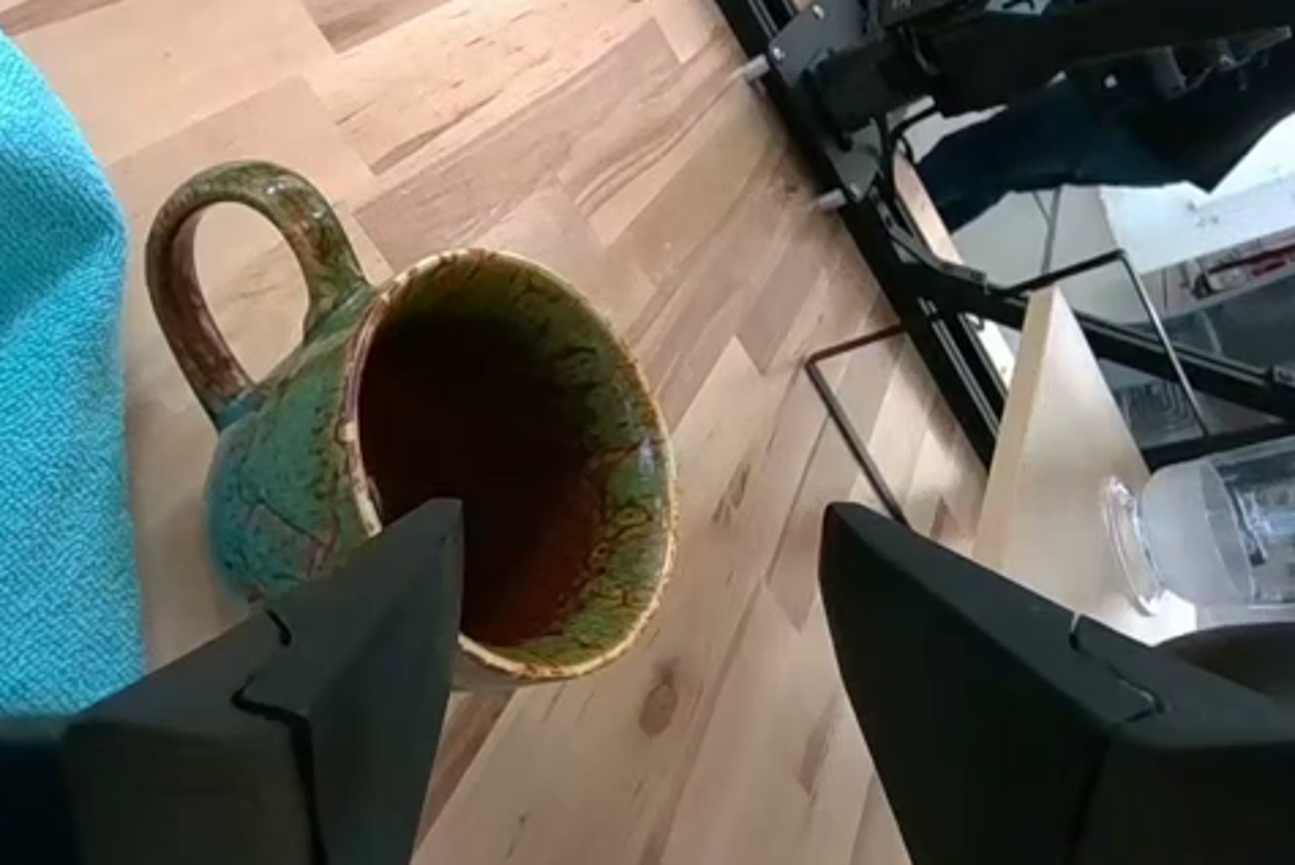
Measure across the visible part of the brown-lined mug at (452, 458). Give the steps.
Physical size ≈ 14.1 cm
Edge pixels: (175, 353), (672, 541)
Size in the image = √((672 - 175)² + (541 - 353)²) = 531 px
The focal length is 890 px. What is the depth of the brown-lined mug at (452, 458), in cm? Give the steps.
Distance from the camera = focal length × physical size / size in the image = 890 × 14.1 / 531 = 23.6 cm
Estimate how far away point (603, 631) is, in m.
0.214
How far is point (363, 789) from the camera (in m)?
0.072
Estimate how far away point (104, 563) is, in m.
0.221
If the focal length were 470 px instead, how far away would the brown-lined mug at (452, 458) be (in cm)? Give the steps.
Distance from the camera = focal length × physical size / size in the image = 470 × 14.1 / 531 = 12.5 cm
